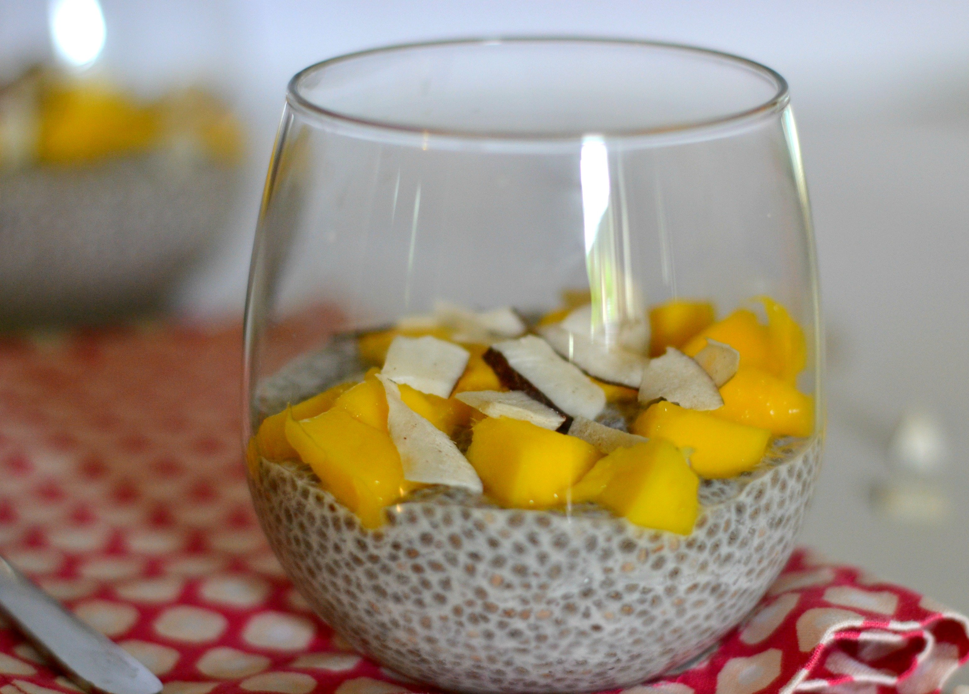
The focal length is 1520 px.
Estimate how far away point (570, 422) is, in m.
0.206
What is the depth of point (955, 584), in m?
0.269
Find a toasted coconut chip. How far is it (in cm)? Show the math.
Pixel: (425, 446)
Edges: (377, 374), (475, 492)
Size in the image = √((475 - 377)² + (492 - 374)²) = 153 px
Real size ≈ 2.0 cm
Depth = focal length · real size / size in the image = 1520 · 2.0 / 153 = 19.9 cm
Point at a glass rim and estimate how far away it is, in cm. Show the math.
Pixel: (542, 136)
Edges: (286, 93), (786, 89)
Size in the image = √((786 - 286)² + (93 - 89)²) = 500 px
Real size ≈ 6.7 cm
Depth = focal length · real size / size in the image = 1520 · 6.7 / 500 = 20.4 cm
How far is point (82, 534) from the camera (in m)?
0.273
